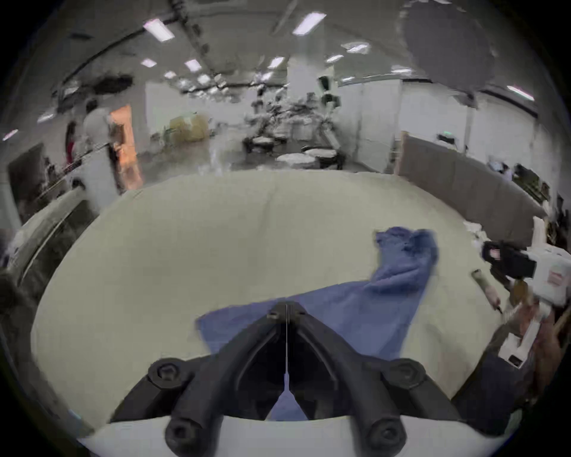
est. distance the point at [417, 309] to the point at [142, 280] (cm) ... 58.9
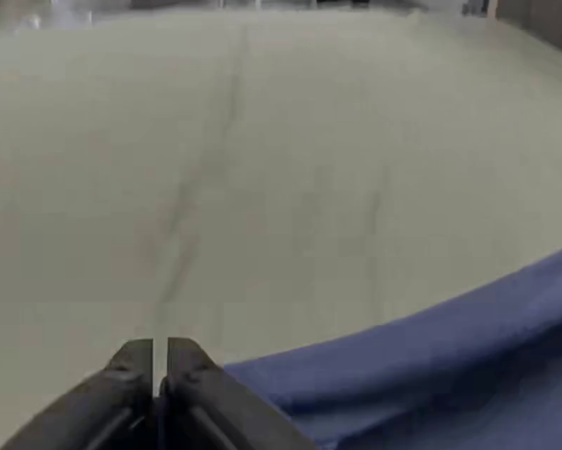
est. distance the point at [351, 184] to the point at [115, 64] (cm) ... 46.9
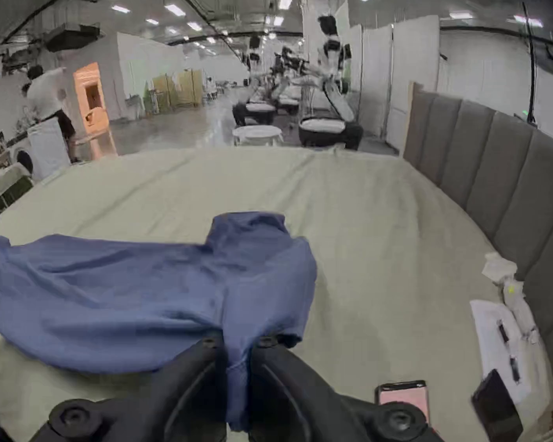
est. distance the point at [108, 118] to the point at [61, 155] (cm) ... 492.1
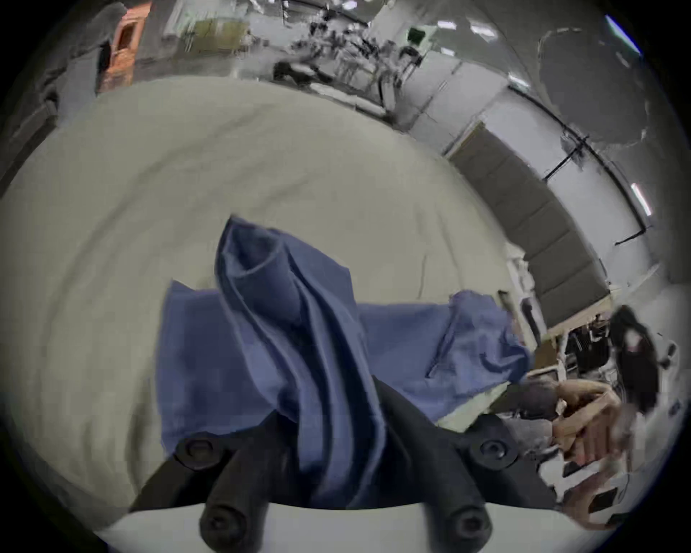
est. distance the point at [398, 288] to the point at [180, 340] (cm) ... 23.2
